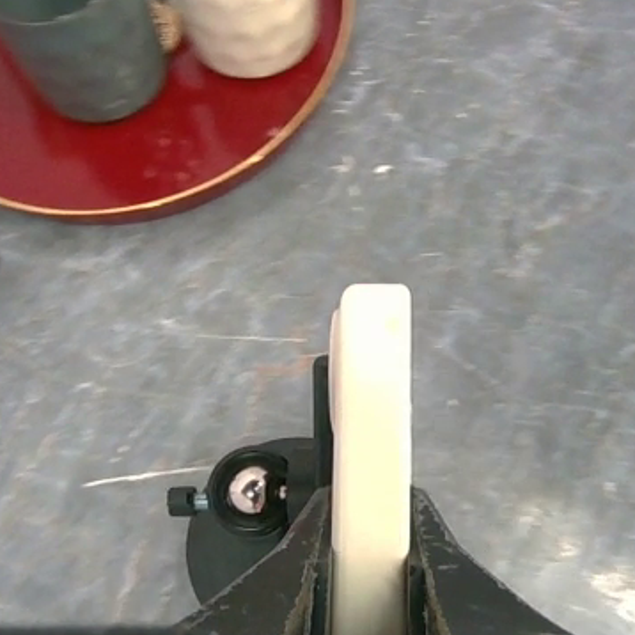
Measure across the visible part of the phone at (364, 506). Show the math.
True size ≈ 1.2 cm
Opposite edges: (332, 506), (408, 506)
Size in pixels = 408 - 332 = 76 px
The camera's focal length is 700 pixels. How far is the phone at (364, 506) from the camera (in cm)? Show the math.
Distance = focal length × true size / size in pixels = 700 × 1.2 / 76 = 11.1 cm
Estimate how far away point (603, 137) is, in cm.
43.7
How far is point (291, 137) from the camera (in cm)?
42.6
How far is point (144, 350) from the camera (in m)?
0.398
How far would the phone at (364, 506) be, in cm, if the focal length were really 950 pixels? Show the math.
Distance = focal length × true size / size in pixels = 950 × 1.2 / 76 = 15.0 cm
